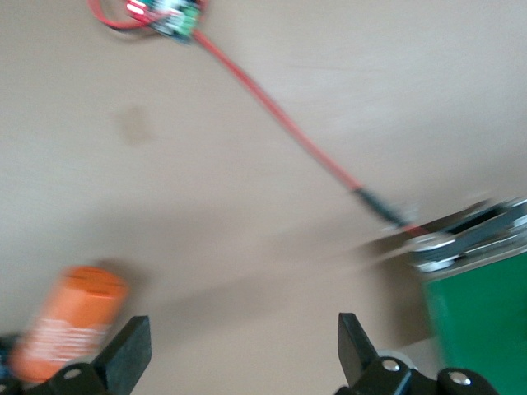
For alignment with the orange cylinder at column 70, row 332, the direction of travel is left.
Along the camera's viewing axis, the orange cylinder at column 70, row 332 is 24.6 cm out.
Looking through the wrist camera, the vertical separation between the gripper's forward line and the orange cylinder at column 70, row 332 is 4.7 cm down.
